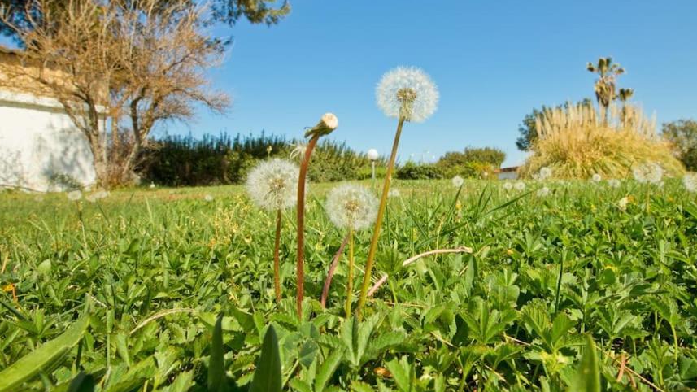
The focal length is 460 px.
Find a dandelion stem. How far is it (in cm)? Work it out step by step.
Pixel: (380, 219)
Endpoints: (359, 317), (402, 114)
Size in the image = √((402 - 359)² + (317 - 114)²) = 208 px
Physical size ≈ 15.2 cm
Depth = focal length · physical size / size in the image = 460 · 15.2 / 208 = 33.6 cm
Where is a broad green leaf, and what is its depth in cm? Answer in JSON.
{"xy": [217, 363], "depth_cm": 26.2}
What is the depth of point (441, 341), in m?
0.354
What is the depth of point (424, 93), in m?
0.407
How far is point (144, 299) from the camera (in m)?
0.448
